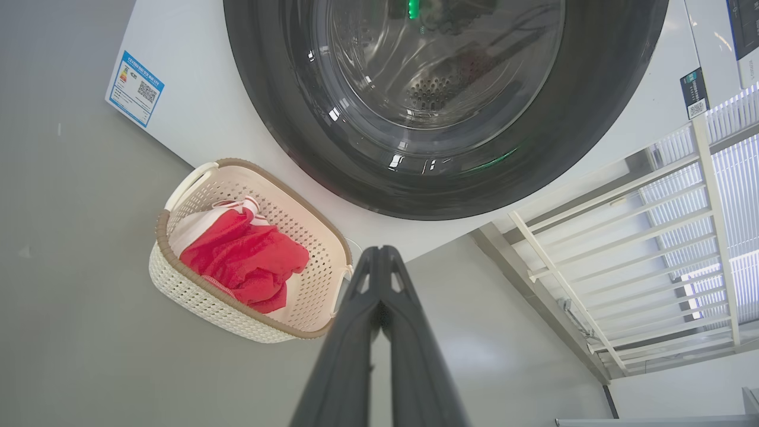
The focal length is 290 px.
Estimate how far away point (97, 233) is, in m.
0.394
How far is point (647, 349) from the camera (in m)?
1.736
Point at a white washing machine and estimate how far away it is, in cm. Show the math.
Position in the image: (423, 108)
Edge pixels: (145, 130), (673, 130)
Span in the image = 673 - 145 = 528 px
Real span ≈ 81.9 cm
Distance from the camera = focal length * real span / span in the image = 290 * 81.9 / 528 = 45.0 cm
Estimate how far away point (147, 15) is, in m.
0.374
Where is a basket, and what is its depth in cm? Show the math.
Position in the image: (230, 178)
Edge pixels: (214, 323), (292, 189)
Span in the image = sqrt((292 - 214)^2 + (323 - 189)^2) = 155 px
Real span ≈ 24.6 cm
Distance from the camera = focal length * real span / span in the image = 290 * 24.6 / 155 = 46.0 cm
